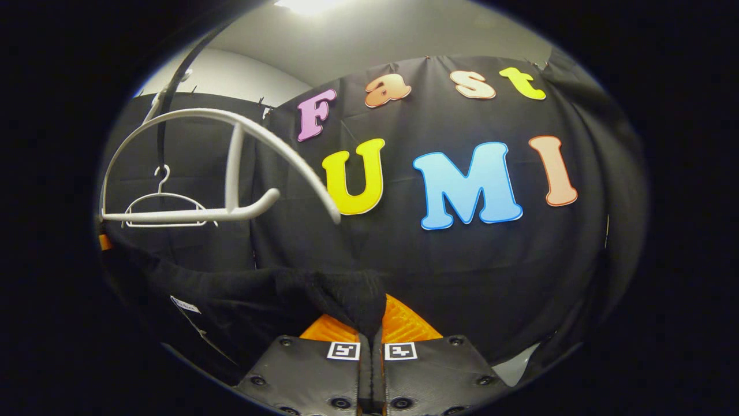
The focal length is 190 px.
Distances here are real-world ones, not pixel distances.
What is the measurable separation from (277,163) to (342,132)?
41.2 centimetres

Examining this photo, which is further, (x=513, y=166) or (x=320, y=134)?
(x=320, y=134)

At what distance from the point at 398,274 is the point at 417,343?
1.896 feet

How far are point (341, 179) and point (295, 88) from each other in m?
2.017

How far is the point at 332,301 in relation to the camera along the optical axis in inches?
4.26

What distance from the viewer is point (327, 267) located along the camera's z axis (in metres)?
0.715

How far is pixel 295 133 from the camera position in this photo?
0.886 m

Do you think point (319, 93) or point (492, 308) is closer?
point (492, 308)

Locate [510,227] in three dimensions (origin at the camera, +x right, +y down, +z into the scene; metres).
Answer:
(0.439, 0.053, 0.464)

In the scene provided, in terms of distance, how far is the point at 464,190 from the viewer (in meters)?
0.532

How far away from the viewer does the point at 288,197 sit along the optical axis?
830mm

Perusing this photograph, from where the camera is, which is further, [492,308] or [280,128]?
[280,128]

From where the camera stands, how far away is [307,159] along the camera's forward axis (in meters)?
0.826

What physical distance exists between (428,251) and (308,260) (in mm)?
506

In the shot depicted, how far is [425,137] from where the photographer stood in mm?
591

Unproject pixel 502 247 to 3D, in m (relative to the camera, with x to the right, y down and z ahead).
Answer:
(0.416, 0.124, 0.473)

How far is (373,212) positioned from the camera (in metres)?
0.663

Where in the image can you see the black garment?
[259,294]
